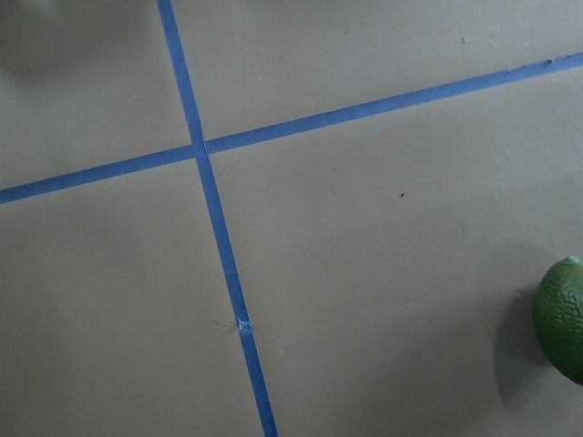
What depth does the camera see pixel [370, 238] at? 31.1 centimetres
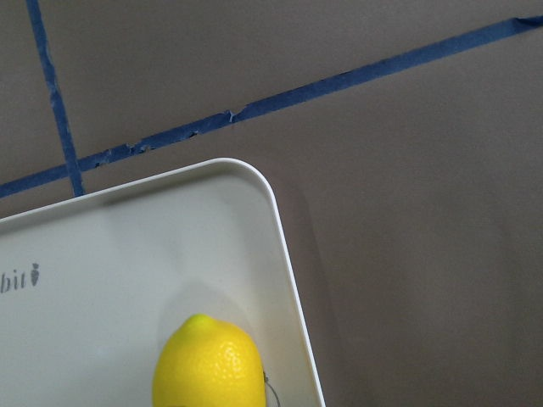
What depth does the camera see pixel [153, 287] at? 28.0 centimetres
